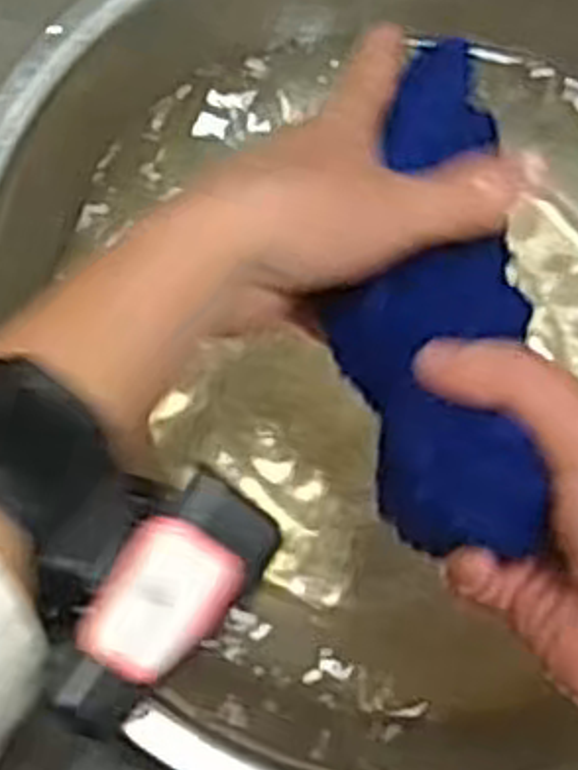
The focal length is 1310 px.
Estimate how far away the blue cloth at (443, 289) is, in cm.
37.6
